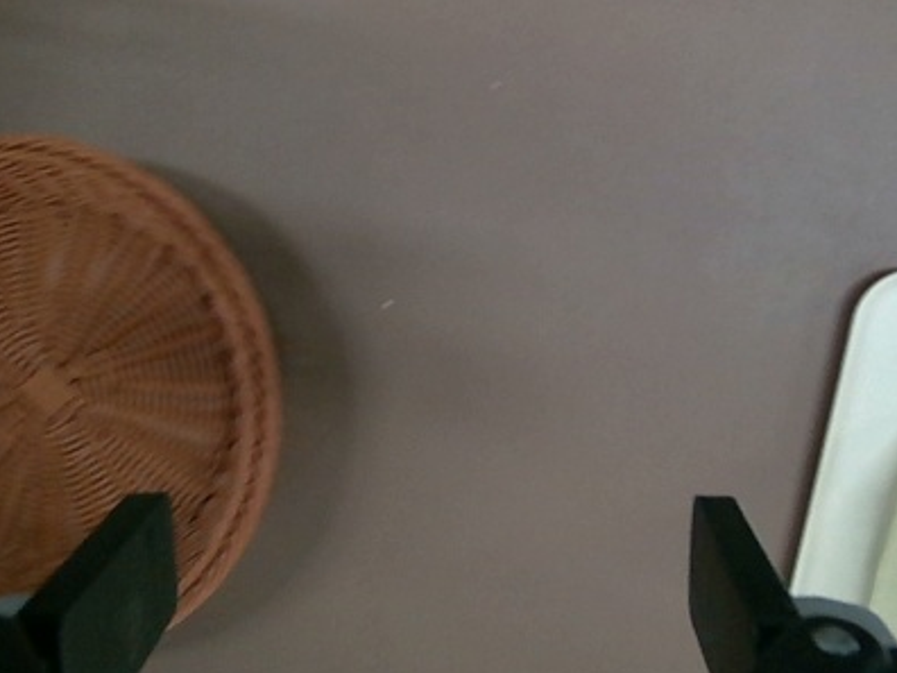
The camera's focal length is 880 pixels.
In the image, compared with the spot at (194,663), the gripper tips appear higher.
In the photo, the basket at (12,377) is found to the left of the gripper.
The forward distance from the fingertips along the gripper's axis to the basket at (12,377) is 34.0 cm.
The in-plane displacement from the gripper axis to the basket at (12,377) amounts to 27.5 cm left and 9.3 cm down.
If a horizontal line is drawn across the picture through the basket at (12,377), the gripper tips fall below it.
